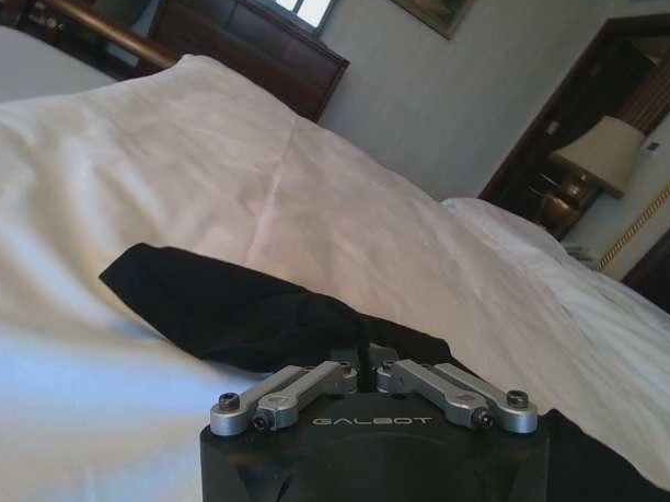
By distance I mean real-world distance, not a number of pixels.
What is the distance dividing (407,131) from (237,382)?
3.420 metres

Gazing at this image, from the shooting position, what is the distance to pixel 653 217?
2.128 m

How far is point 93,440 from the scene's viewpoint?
18.8 cm

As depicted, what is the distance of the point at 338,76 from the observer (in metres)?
2.796

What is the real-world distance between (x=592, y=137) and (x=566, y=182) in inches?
10.82

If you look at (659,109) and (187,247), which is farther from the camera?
(659,109)

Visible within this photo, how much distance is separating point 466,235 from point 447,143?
259.9 cm

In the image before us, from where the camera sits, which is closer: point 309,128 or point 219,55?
point 309,128

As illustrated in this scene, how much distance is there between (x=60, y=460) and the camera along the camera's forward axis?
17.6cm

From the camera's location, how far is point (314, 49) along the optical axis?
106.93 inches

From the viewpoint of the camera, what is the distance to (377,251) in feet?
2.048

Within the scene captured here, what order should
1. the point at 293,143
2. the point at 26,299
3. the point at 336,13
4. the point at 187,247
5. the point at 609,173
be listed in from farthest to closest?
the point at 336,13, the point at 609,173, the point at 293,143, the point at 187,247, the point at 26,299

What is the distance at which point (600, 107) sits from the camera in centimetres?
322.6

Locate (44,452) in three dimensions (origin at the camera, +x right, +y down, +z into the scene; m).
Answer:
(-0.120, 0.083, 0.176)

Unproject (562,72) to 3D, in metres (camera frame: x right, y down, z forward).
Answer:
(1.765, -1.387, 3.342)

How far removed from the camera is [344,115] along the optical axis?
3.352 meters

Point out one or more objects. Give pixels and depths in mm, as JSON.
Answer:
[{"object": "sleeve", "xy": [204, 301], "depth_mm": 246}]

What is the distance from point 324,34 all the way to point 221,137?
2.771 meters
